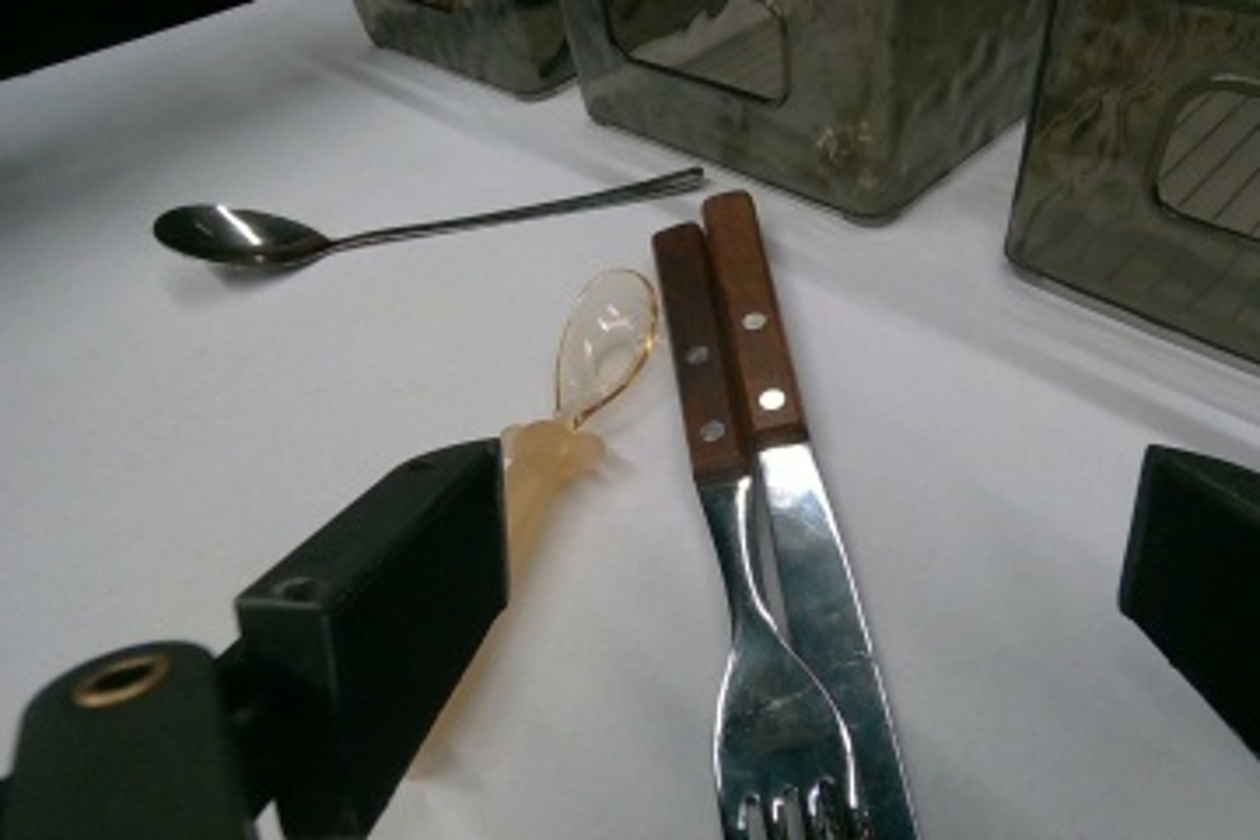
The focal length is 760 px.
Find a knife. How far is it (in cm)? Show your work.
Location: (827, 638)
Opposite edges: (770, 528), (831, 511)
Apparent size = √((831 - 770)² + (528 - 511)²) = 63 px
Physical size ≈ 1.3 cm
Depth = focal length · physical size / apparent size = 760 · 1.3 / 63 = 15.7 cm
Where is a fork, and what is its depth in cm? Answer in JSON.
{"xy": [782, 743], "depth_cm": 13.1}
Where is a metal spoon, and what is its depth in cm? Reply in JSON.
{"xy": [222, 236], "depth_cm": 25.9}
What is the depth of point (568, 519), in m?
0.17
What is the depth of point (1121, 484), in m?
0.16
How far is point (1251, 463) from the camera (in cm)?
16.0
